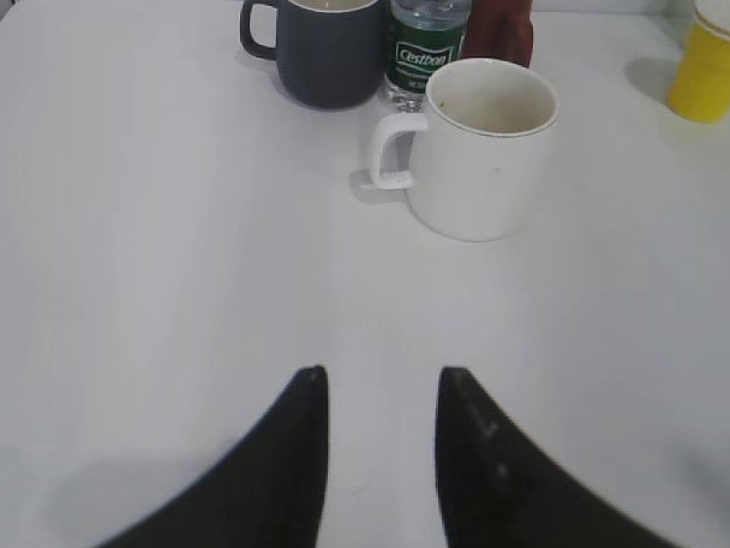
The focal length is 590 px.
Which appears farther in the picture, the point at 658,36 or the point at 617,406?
the point at 658,36

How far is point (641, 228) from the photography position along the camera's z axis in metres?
0.41

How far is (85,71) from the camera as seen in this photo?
0.49m

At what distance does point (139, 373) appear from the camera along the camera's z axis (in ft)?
1.04

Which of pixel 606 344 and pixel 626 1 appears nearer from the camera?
pixel 606 344

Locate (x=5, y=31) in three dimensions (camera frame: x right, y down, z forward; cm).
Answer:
(-32.5, -21.9, 53.1)

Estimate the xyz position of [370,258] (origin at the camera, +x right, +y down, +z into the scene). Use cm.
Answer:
(0.3, -1.0, 37.7)

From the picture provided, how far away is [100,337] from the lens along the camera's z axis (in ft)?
1.09

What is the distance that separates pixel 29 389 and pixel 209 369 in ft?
0.29

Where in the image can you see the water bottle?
(425, 49)

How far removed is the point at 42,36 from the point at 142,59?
0.10 m

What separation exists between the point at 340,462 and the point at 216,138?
0.27 m

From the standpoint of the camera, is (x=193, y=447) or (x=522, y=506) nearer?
(x=522, y=506)

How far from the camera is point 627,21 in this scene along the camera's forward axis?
598mm

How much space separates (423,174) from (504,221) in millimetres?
62

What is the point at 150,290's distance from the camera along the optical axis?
353 mm

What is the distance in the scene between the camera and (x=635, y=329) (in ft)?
1.15

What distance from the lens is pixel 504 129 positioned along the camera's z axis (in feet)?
1.33
